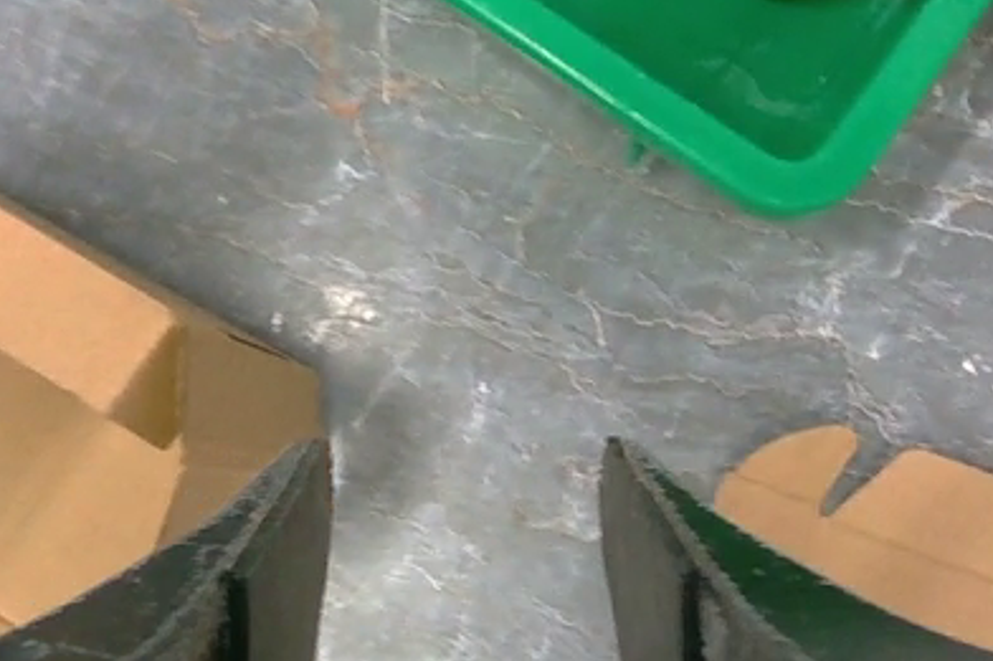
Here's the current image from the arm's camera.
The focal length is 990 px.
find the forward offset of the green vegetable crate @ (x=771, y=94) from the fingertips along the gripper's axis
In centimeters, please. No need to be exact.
15 cm
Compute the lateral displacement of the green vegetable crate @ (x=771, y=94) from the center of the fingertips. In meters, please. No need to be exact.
right 0.09 m
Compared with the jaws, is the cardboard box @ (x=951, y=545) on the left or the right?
right
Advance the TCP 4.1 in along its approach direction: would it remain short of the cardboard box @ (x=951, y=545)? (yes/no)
no
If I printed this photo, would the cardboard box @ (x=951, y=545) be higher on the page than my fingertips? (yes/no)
no
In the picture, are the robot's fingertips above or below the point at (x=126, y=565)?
above
